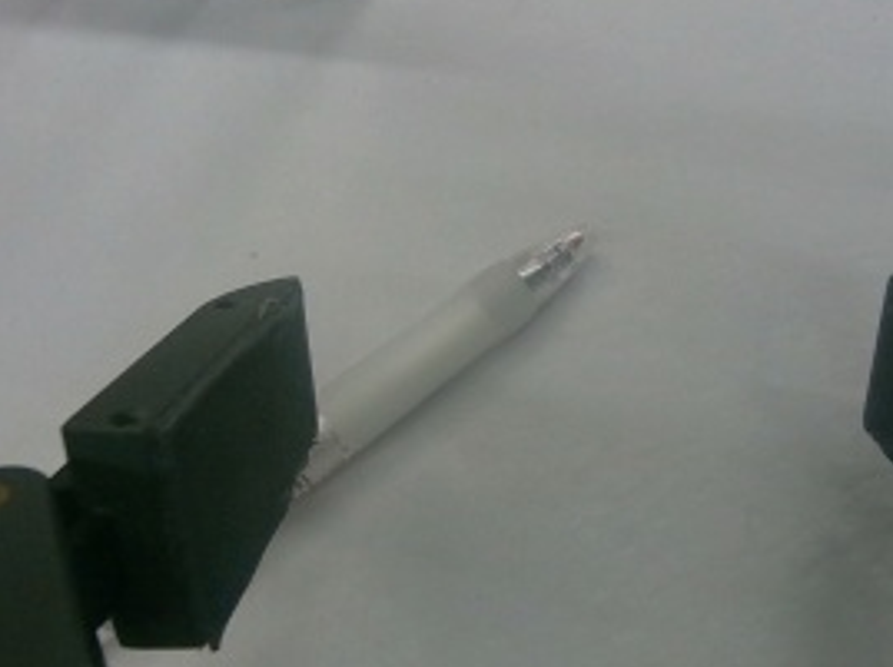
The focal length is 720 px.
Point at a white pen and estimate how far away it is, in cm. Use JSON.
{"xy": [406, 370], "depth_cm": 12.3}
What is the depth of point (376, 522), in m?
0.114
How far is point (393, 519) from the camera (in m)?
0.114
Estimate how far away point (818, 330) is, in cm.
12.0
